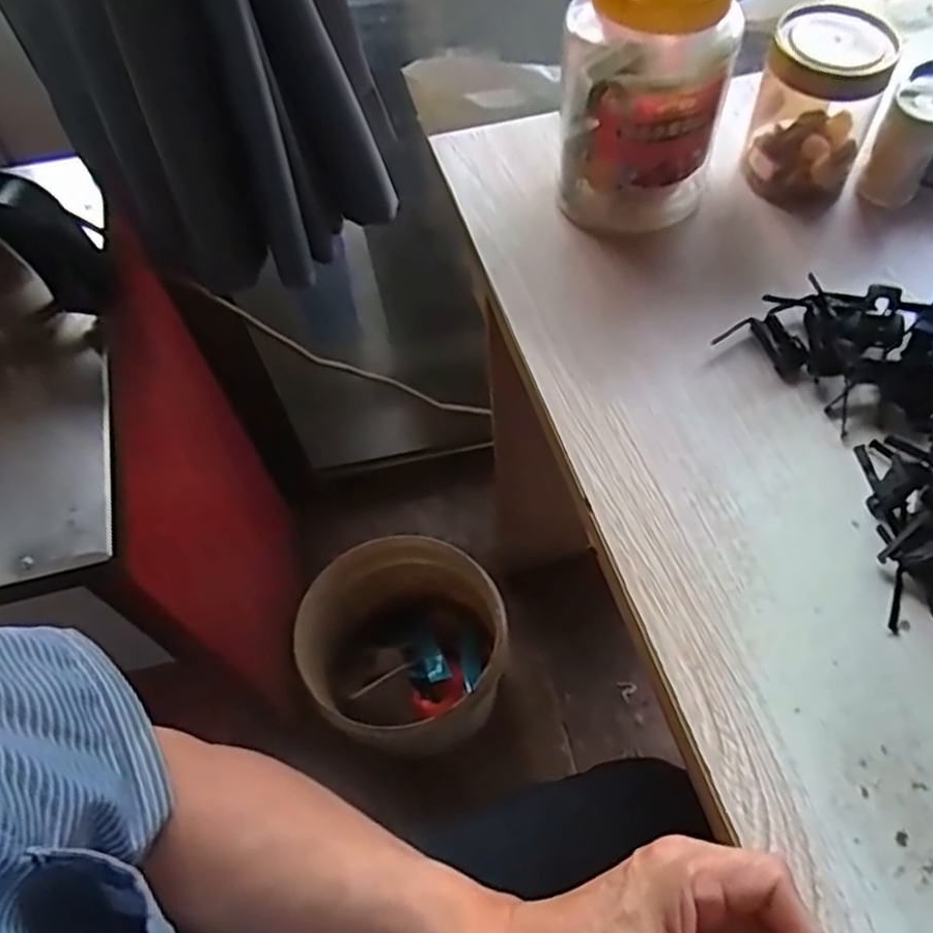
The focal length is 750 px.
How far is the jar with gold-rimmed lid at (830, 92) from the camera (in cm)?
55.7
